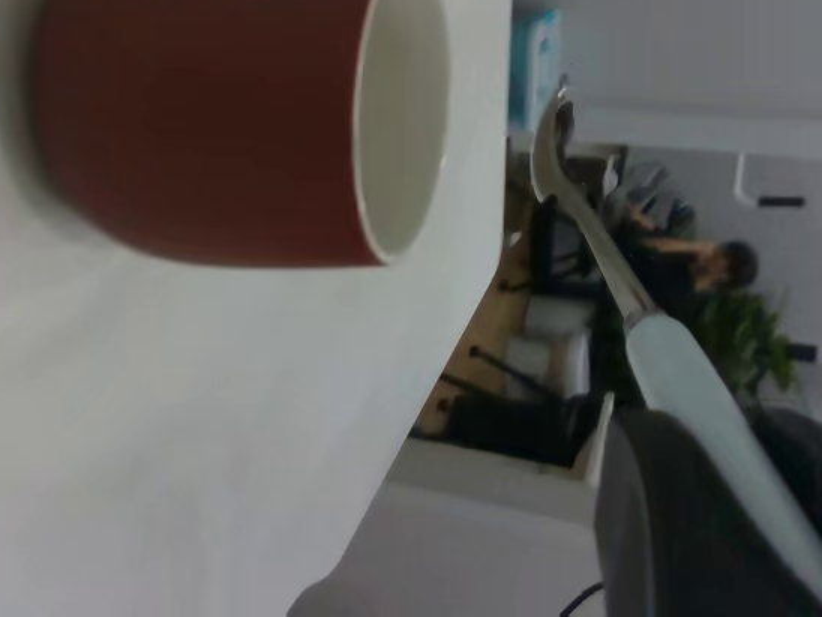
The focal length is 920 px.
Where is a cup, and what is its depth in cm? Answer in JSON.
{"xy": [206, 93], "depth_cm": 19.9}
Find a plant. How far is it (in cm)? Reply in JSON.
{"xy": [747, 334], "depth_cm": 327.2}
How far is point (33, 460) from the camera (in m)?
0.250
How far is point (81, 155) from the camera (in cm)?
21.6
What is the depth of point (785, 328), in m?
3.543
